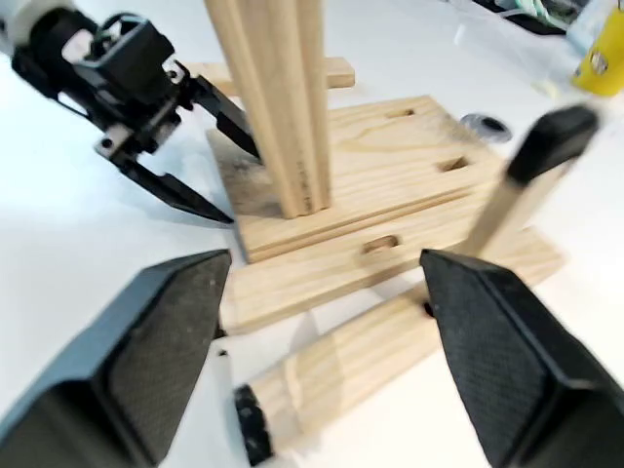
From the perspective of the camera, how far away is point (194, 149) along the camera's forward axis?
0.277 m

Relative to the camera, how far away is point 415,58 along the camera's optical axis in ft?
1.375

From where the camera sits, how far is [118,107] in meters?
0.186

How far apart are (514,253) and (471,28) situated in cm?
49.9

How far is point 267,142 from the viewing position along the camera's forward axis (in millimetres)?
164

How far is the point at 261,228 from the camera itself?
209 mm

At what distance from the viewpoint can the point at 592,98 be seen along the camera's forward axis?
1.279ft

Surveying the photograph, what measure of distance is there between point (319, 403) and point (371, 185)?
0.161 metres

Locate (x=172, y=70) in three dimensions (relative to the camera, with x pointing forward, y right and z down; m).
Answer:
(0.206, -0.100, -0.124)

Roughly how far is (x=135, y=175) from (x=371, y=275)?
176 millimetres

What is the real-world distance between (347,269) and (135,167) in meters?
0.162

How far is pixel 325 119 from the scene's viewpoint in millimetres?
163

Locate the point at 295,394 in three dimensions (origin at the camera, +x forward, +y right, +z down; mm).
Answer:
(157, -10, 77)

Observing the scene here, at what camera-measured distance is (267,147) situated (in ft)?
0.547

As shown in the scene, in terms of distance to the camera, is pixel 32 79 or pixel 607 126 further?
pixel 607 126

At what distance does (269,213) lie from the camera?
0.712 feet

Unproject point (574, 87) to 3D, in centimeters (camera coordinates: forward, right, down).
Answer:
(40.5, 36.0, -22.5)

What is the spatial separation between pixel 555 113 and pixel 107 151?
234 mm

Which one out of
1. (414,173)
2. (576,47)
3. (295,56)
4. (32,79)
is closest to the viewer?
(295,56)

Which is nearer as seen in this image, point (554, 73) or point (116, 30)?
point (116, 30)

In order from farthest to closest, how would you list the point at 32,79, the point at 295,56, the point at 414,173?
1. the point at 414,173
2. the point at 32,79
3. the point at 295,56

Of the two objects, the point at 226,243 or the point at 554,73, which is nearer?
the point at 226,243

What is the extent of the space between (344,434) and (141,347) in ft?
0.419
